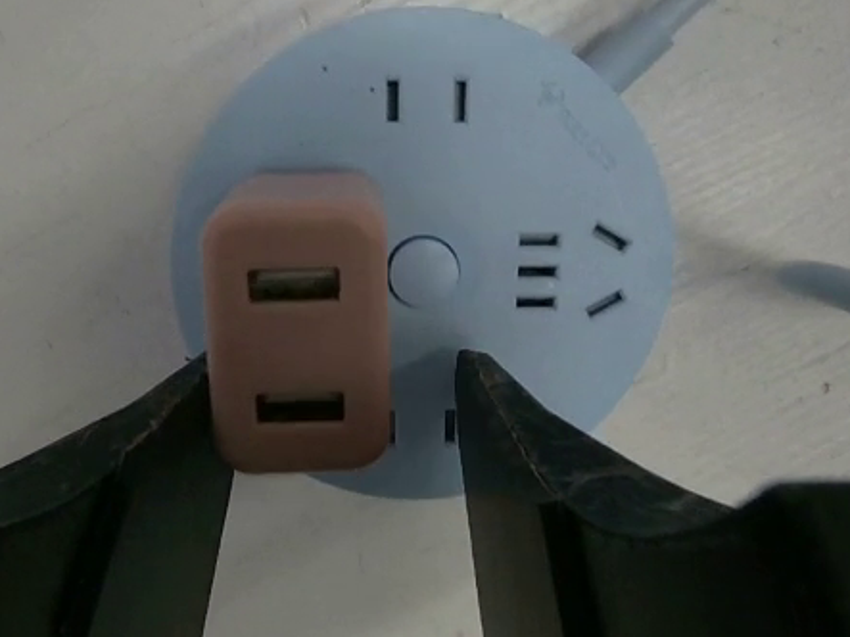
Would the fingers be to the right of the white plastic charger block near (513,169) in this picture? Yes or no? no
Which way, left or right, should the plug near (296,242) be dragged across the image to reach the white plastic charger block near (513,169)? right
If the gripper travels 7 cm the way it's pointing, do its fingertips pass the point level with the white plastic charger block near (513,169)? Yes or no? yes
